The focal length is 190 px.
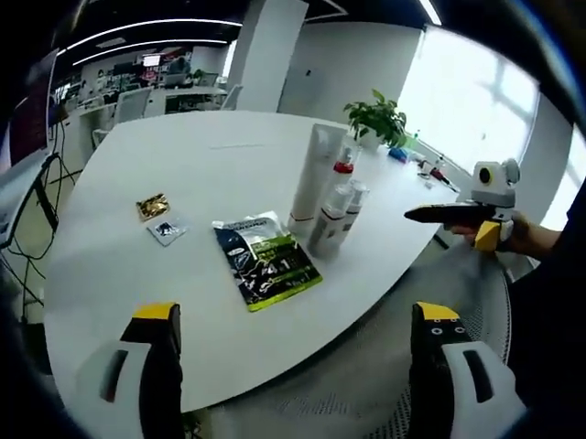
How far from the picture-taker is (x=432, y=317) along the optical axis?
2.75 inches

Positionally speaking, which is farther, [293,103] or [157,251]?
[293,103]

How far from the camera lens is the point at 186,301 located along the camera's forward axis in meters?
0.193

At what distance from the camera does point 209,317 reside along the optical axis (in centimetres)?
18.8

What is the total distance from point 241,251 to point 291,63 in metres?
4.200

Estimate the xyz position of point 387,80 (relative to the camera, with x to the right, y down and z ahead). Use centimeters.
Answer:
(123.1, -187.1, 190.3)

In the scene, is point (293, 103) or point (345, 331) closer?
point (345, 331)

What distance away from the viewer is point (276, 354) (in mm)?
178

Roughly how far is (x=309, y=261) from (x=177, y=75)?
3.903 m

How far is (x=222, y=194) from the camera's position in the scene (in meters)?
0.366

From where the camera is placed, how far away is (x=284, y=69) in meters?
2.354

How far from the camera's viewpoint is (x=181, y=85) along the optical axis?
1989 mm

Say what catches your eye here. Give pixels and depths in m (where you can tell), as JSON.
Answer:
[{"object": "standing bottles", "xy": [334, 212], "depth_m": 0.251}, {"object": "green packet", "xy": [267, 262], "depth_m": 0.269}, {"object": "white counter", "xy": [119, 265]}, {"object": "plant", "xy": [377, 117], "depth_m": 0.863}]

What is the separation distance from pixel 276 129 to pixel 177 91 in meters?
2.172

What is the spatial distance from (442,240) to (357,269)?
239.5 cm

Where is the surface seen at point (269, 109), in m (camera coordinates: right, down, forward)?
(-0.443, -1.798, 2.781)

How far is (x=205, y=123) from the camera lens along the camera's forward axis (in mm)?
715

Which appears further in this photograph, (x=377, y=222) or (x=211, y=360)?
(x=377, y=222)
